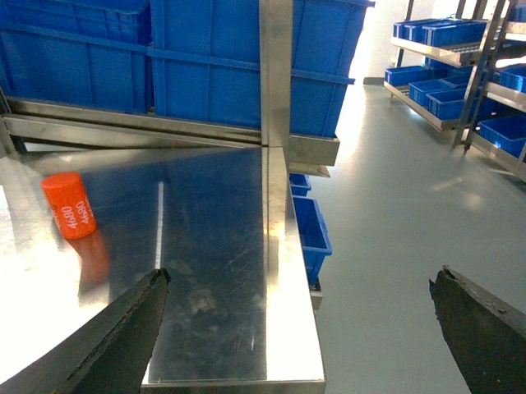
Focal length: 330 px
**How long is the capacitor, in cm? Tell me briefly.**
Roughly 9.4 centimeters.

